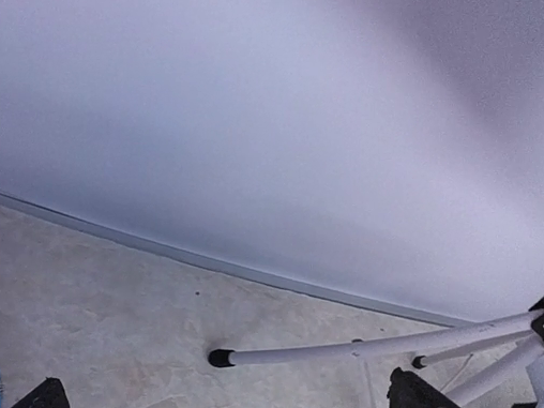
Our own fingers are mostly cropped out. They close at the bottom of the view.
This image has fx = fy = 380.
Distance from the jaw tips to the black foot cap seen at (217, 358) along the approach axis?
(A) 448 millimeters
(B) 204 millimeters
B
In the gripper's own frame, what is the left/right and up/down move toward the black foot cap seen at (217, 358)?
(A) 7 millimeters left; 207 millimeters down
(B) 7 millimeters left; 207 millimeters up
A
